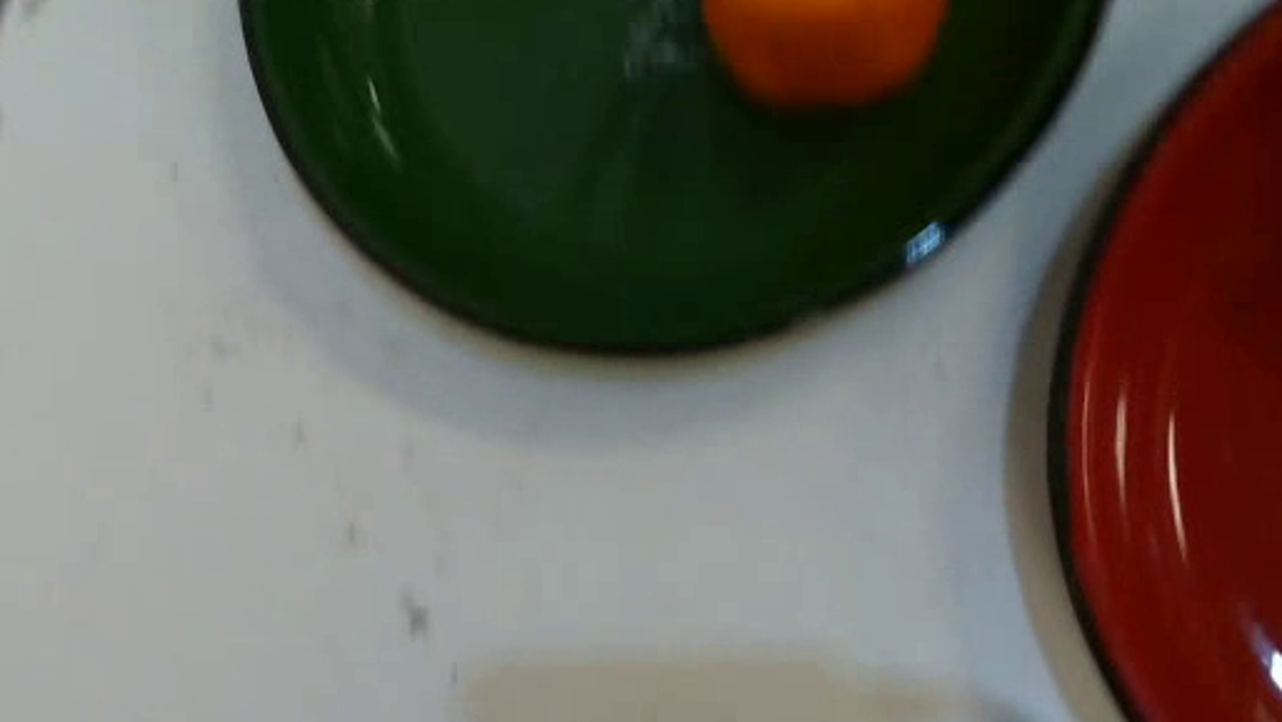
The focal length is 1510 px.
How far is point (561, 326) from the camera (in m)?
0.38
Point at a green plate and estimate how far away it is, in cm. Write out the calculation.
Pixel: (503, 218)
Opposite edges: (283, 148), (1028, 148)
Size in the image = 1028 − 283 = 745 px
Actual size ≈ 18.6 cm
Depth = focal length × actual size ÷ size in the image = 1510 × 18.6 ÷ 745 = 37.7 cm
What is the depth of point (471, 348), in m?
0.41
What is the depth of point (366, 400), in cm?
41.7
